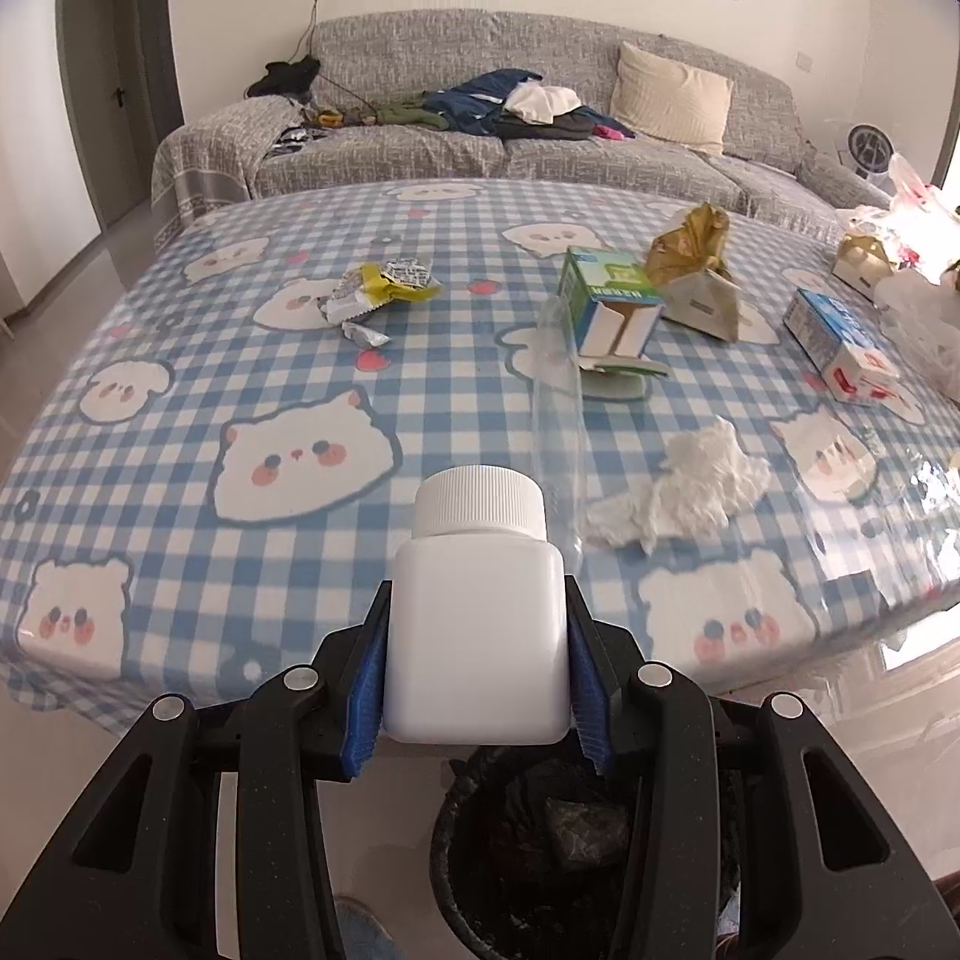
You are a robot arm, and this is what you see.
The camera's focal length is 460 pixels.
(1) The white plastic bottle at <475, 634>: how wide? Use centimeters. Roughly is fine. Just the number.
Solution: 4
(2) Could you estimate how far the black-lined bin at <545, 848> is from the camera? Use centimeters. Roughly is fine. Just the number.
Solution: 42
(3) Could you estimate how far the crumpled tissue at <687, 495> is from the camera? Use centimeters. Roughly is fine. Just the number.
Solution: 19
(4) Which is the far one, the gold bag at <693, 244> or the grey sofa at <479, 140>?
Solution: grey sofa
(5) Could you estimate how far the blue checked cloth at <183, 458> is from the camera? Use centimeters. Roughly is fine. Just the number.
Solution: 23
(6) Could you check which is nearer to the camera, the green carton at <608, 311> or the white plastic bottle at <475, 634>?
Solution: white plastic bottle
